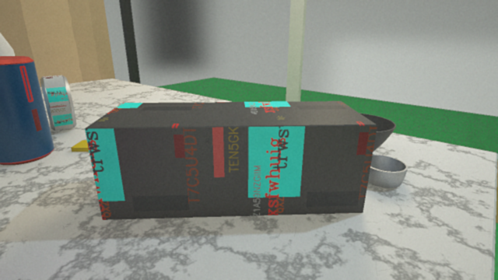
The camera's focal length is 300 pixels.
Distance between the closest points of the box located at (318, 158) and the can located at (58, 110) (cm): 20
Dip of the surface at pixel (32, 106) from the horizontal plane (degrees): 90
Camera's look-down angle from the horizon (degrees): 20
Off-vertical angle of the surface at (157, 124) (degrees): 88
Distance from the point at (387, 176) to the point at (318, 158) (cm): 10
